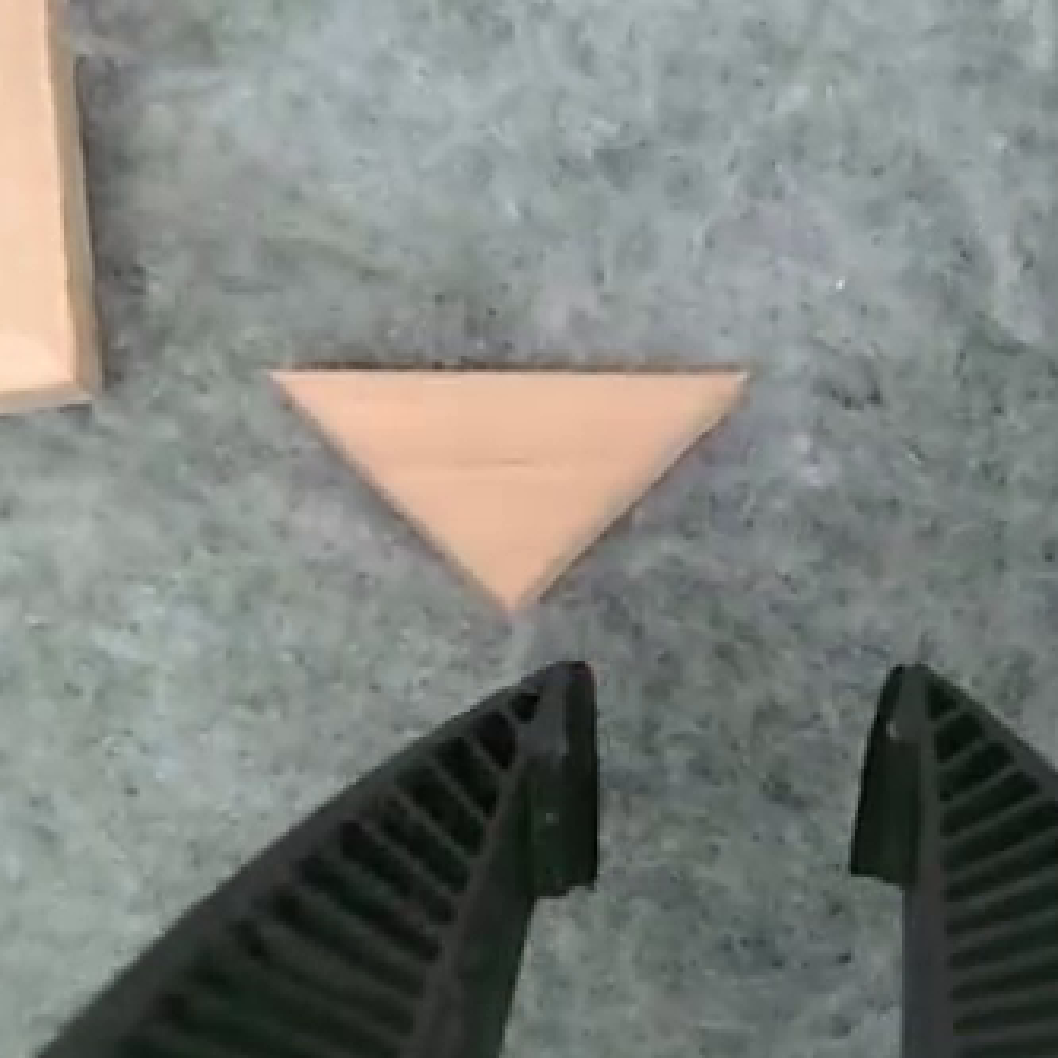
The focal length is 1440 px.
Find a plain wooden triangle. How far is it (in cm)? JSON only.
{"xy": [509, 452], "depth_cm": 14.6}
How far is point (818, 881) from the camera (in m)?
0.15
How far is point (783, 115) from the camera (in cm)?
16.5
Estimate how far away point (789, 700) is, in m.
0.15
